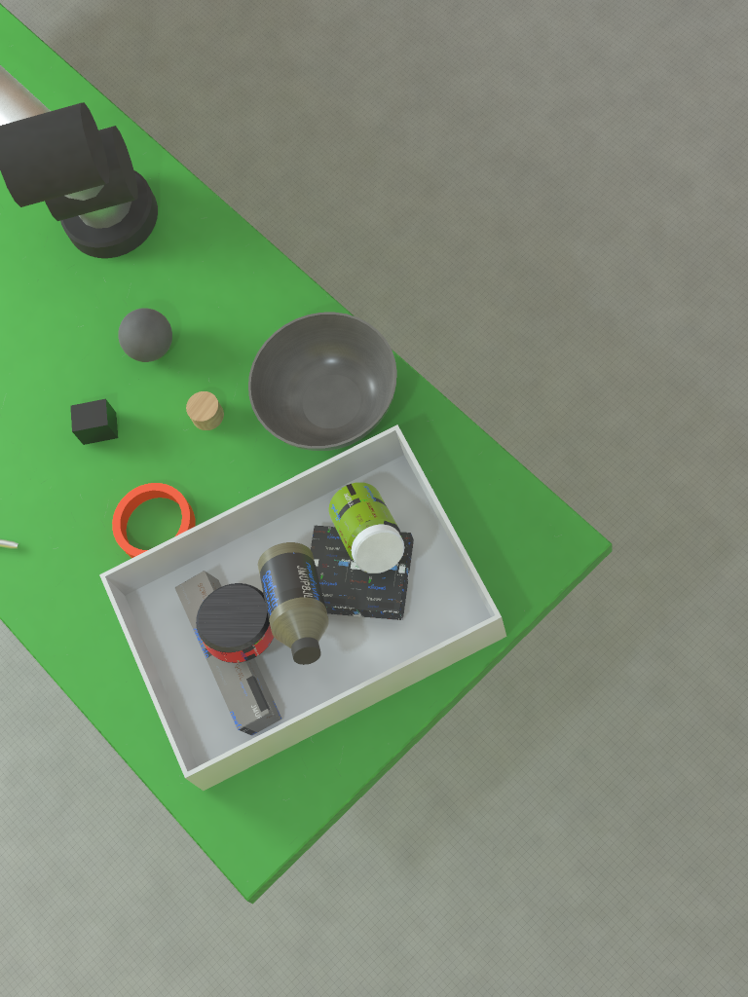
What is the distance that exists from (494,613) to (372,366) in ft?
1.201

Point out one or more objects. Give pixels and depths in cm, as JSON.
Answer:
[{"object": "box", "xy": [356, 583], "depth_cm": 168.9}]

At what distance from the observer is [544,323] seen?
8.393ft

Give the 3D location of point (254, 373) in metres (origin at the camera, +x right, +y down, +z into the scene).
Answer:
(-0.142, -0.149, 1.772)

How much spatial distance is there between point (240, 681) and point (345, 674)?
0.120m

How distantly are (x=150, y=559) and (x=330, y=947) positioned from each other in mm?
826

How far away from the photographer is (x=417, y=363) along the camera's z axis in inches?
101.12

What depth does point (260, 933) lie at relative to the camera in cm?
225.8

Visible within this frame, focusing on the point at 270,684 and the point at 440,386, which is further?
the point at 440,386

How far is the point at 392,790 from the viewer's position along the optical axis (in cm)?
230.7

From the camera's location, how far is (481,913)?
221.8 centimetres

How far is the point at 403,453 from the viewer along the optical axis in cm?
176.1

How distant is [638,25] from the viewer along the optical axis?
2.751 metres

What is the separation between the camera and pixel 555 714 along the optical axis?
2.310 meters

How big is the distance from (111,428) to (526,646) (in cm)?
84.2

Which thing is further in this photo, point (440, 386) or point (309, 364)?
point (440, 386)

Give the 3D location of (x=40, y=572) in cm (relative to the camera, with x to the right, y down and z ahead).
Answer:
(-40.1, 8.9, 178.8)

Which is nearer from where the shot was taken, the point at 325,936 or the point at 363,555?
the point at 363,555
